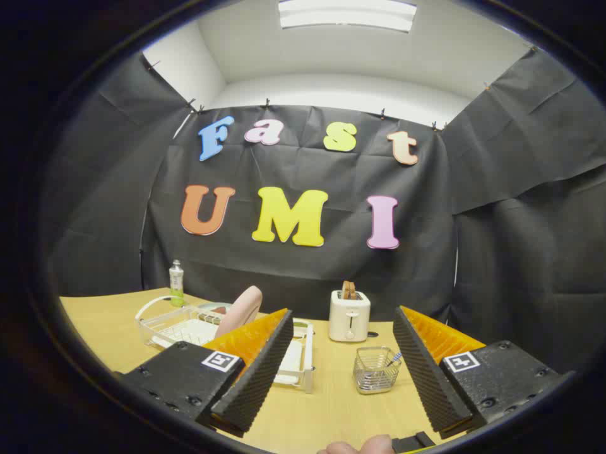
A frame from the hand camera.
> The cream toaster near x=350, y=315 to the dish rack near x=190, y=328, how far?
20 inches.
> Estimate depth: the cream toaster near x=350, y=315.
21 inches.
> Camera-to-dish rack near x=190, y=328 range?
19 inches.
